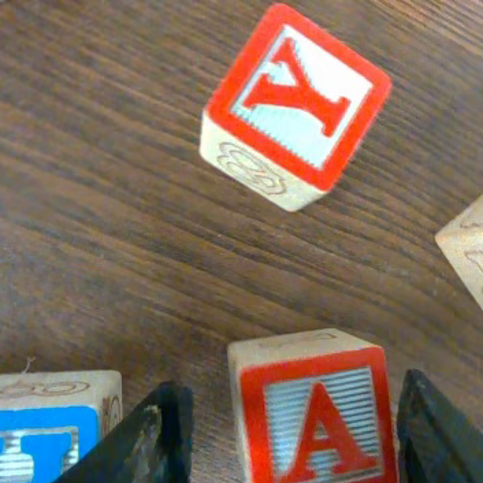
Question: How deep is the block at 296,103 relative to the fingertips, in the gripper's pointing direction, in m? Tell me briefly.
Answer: Approximately 0.025 metres.

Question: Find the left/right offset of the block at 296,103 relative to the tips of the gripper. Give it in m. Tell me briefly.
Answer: Estimate: 0.004 metres right.

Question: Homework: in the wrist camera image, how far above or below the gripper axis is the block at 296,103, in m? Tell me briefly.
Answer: Move 0.058 metres up.

